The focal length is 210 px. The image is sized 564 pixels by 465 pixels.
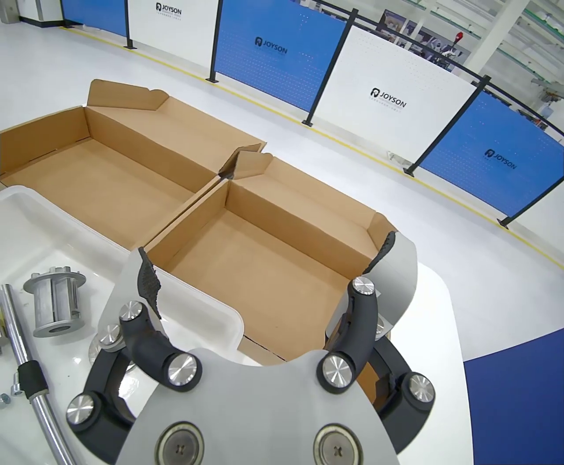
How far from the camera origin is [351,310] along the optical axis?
0.079m

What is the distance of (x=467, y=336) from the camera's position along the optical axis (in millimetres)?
1235

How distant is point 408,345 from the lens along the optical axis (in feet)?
1.125

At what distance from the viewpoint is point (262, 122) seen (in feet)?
7.949

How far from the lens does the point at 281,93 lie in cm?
278.5

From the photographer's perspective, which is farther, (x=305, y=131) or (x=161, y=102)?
(x=305, y=131)

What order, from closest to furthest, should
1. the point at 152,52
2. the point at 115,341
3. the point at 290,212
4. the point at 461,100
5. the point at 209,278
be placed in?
the point at 115,341 → the point at 209,278 → the point at 290,212 → the point at 461,100 → the point at 152,52

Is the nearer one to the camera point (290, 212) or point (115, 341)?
point (115, 341)

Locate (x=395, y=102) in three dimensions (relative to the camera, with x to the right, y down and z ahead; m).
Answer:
(1.432, -1.421, 2.303)

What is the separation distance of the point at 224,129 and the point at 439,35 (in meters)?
3.602

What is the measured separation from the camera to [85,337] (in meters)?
0.232

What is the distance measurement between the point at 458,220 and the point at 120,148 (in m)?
3.013

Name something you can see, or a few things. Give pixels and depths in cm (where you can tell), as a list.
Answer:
- cylinder [55, 304]: 21.2 cm
- rod [26, 352]

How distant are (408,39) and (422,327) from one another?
2952 mm

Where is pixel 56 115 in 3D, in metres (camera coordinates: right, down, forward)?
(-0.383, -0.199, 0.354)

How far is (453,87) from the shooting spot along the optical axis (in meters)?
2.023

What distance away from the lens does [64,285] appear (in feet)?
0.735

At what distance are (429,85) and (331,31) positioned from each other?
3.960ft
